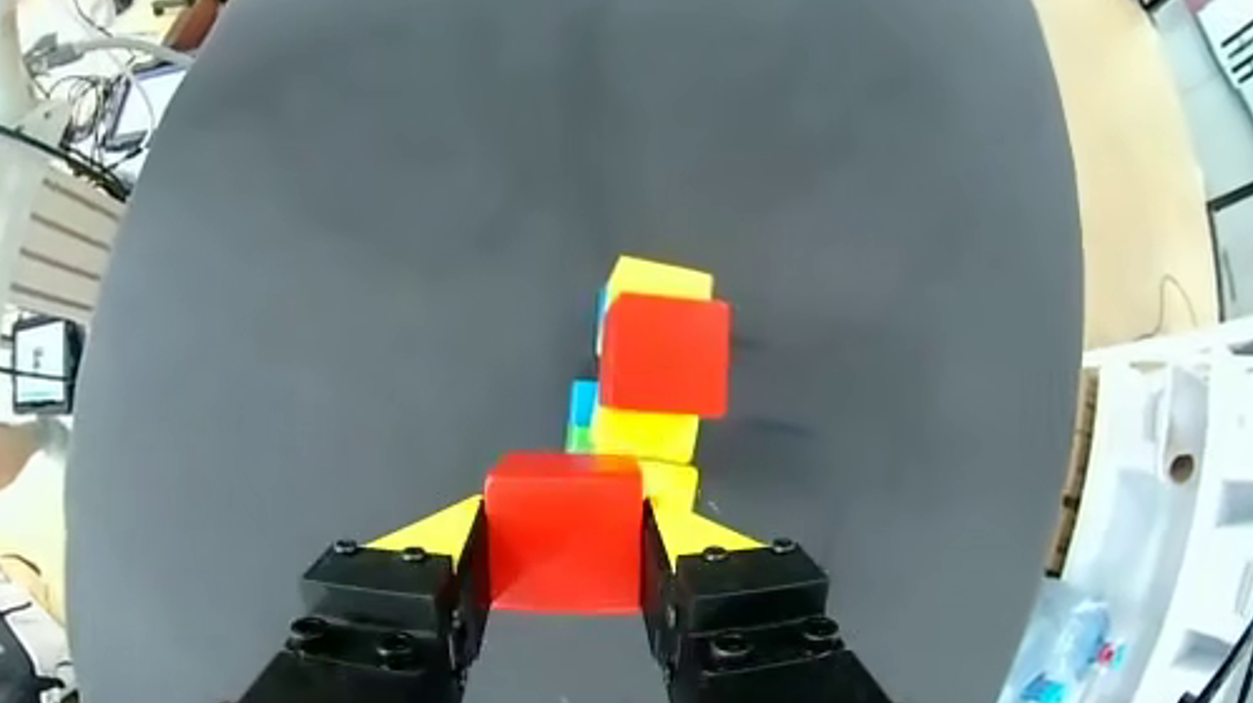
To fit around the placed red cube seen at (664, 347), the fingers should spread 3 cm.
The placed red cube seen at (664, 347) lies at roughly 13 cm from the camera.
